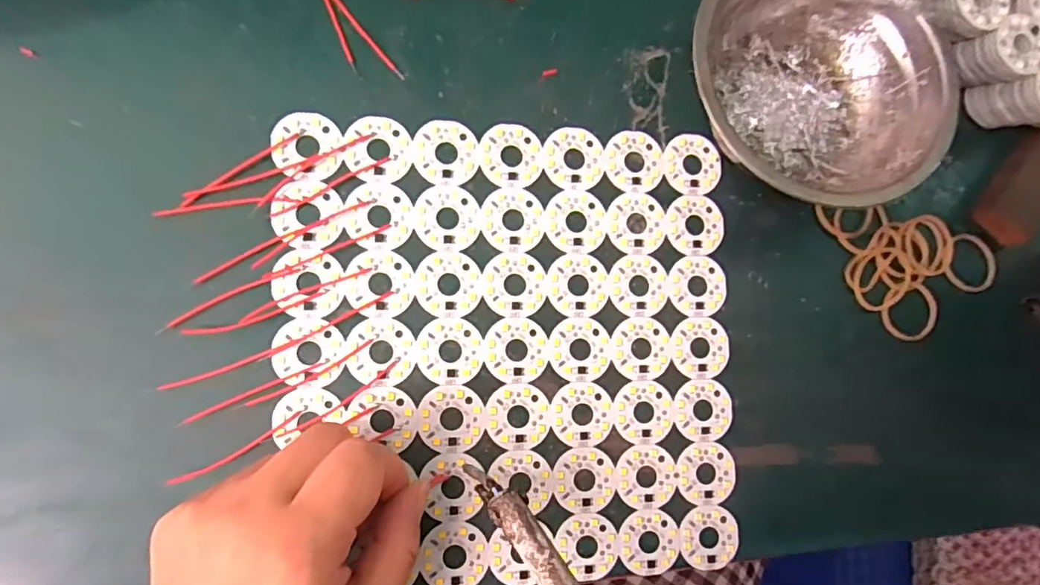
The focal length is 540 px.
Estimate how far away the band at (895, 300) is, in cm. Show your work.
Opposite edges: (914, 283), (914, 342)
Physical size: about 3.1 cm
Apparent size = 342 - 283 = 59 px
Depth = focal length * physical size / apparent size = 540 * 3.1 / 59 = 28.4 cm
